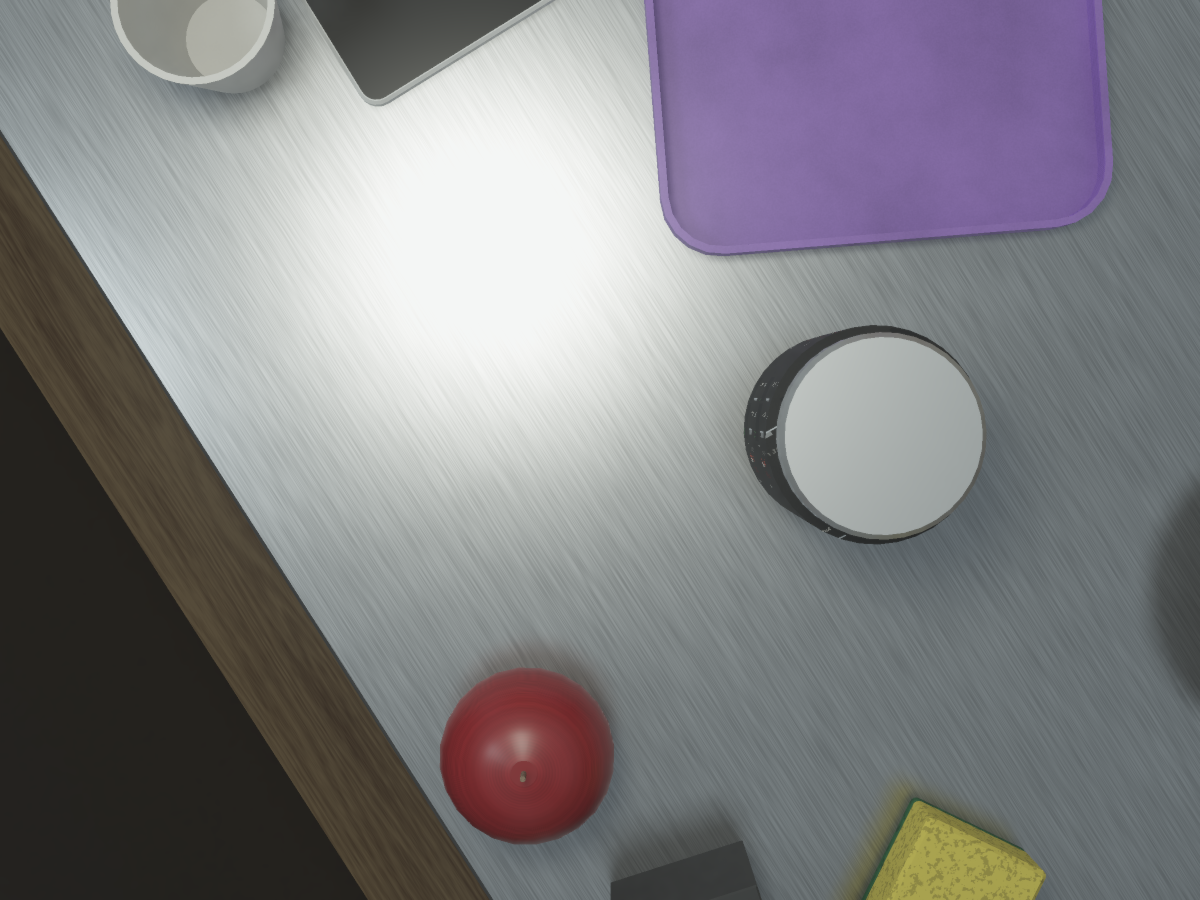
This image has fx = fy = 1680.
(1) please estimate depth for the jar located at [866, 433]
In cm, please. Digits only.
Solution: 66.1
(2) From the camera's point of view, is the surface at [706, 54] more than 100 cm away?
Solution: no
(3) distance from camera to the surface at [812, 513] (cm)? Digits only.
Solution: 67.8
